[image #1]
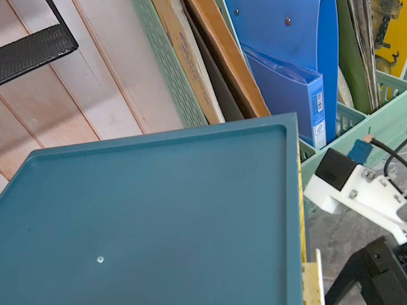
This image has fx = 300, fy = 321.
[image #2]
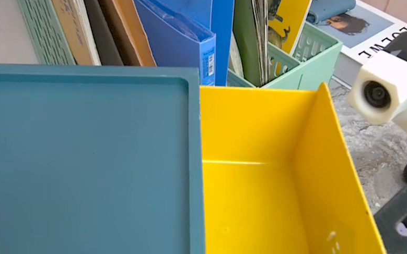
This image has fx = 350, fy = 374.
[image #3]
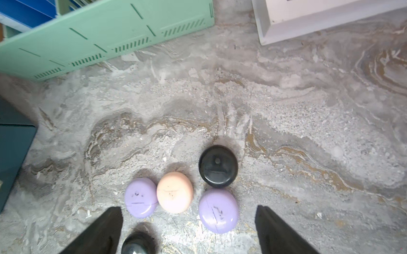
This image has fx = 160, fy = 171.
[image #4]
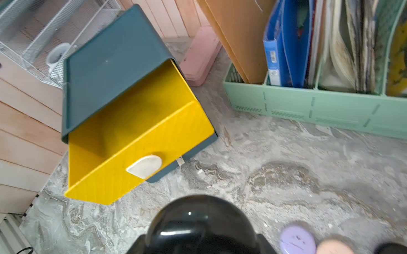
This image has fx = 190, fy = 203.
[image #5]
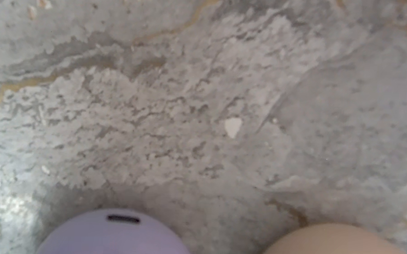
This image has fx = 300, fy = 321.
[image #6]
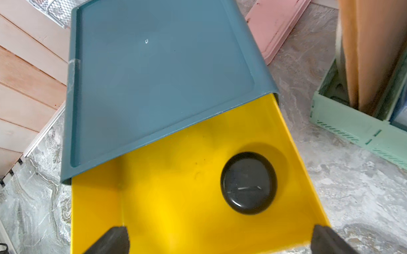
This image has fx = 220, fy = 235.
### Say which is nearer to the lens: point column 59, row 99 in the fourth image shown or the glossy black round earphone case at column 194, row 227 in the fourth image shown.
the glossy black round earphone case at column 194, row 227 in the fourth image shown

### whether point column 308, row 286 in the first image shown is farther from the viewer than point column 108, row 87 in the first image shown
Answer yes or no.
no

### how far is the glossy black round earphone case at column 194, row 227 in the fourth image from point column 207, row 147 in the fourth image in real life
352 mm

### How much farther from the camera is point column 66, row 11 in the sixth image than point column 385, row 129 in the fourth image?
128 mm

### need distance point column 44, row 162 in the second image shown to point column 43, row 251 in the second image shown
43 mm

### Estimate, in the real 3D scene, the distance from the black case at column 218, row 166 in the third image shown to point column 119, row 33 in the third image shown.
201 mm

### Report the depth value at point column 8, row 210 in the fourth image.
563 mm

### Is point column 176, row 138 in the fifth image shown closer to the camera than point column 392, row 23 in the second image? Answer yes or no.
yes

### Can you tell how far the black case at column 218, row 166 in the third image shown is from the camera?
202 mm

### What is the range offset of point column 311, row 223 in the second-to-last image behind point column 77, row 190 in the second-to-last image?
24 mm

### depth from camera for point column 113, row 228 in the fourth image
411 mm

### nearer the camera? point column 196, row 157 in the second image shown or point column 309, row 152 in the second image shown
point column 196, row 157 in the second image shown

